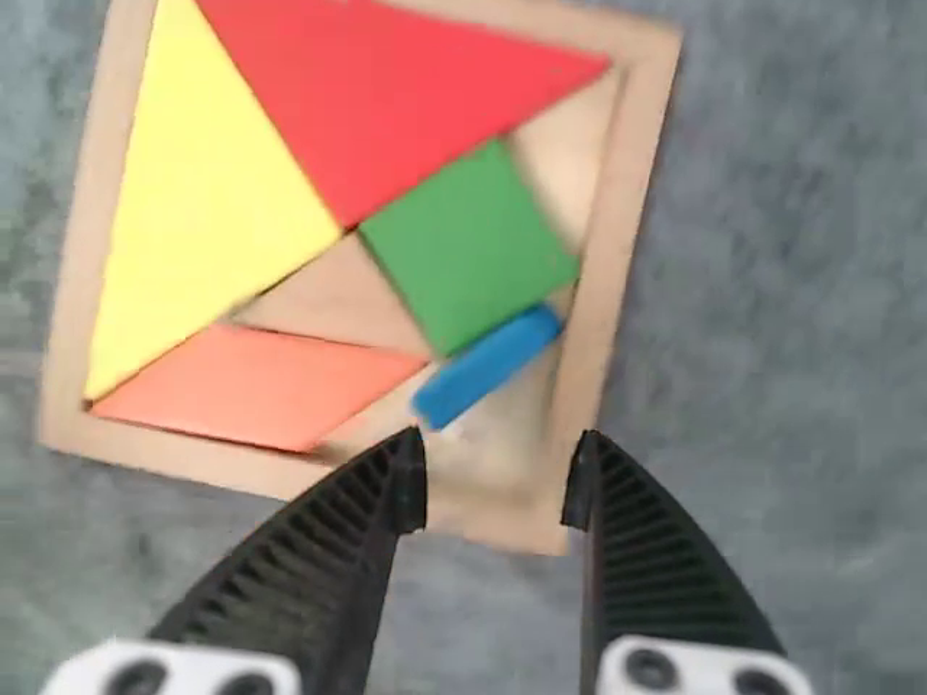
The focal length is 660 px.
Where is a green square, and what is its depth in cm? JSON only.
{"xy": [467, 246], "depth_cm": 15.5}
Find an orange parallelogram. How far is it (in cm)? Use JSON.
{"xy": [261, 384], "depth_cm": 16.0}
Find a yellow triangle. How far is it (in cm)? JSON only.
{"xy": [203, 219], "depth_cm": 15.8}
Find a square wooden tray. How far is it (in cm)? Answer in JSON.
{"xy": [633, 217], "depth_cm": 15.3}
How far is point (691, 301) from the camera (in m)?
0.155
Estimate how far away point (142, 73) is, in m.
0.157
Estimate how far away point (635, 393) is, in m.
0.158
